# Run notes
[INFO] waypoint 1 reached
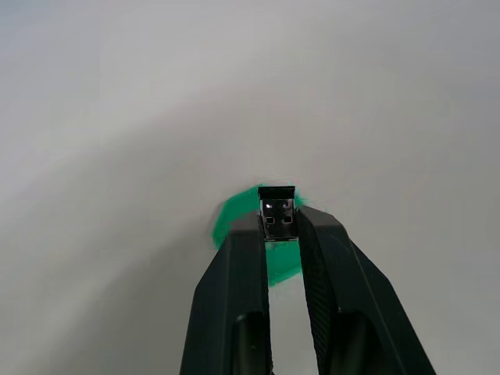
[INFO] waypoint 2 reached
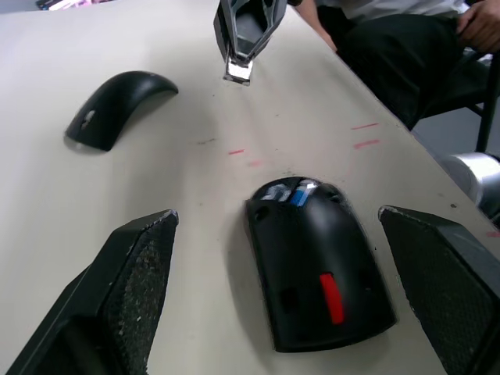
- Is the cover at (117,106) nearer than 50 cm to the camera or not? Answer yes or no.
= yes
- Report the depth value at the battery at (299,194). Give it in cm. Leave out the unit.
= 17.6
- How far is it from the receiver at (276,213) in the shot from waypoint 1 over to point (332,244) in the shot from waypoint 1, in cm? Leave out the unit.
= 3.2
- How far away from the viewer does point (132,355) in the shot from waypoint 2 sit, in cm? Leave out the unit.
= 6.3
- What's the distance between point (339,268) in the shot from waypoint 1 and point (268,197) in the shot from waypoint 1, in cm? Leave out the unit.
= 4.5
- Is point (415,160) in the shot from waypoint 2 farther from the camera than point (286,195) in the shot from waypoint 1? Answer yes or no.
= yes
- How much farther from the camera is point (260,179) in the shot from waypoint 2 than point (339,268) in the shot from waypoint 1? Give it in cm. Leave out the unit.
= 15.7
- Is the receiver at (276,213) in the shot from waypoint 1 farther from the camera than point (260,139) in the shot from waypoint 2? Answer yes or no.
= no
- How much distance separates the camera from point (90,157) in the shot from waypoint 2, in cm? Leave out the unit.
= 26.5
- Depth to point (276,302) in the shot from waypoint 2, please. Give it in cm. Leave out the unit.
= 14.1
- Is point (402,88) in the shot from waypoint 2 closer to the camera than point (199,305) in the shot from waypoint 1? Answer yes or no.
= no
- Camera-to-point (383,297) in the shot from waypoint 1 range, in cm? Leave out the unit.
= 6.2
